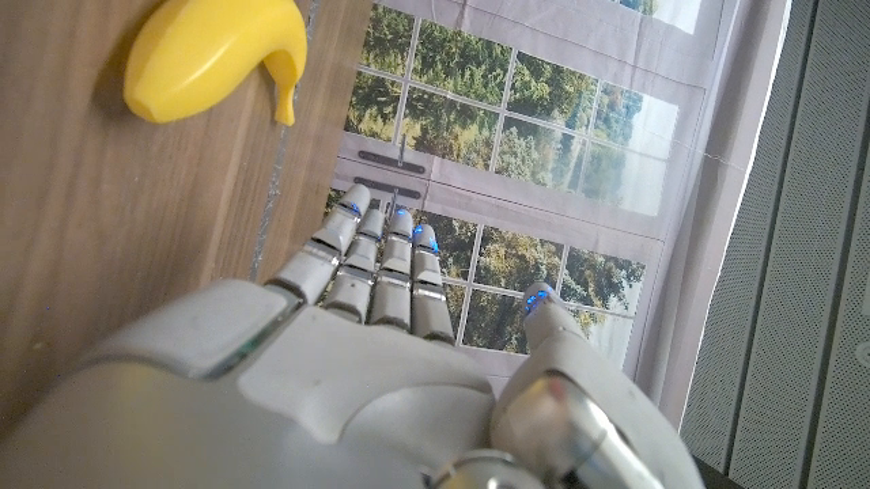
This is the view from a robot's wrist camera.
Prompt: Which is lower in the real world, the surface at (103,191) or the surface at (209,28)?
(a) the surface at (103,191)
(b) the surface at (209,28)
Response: (a) the surface at (103,191)

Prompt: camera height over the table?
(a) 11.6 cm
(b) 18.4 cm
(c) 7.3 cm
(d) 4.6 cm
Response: (a) 11.6 cm

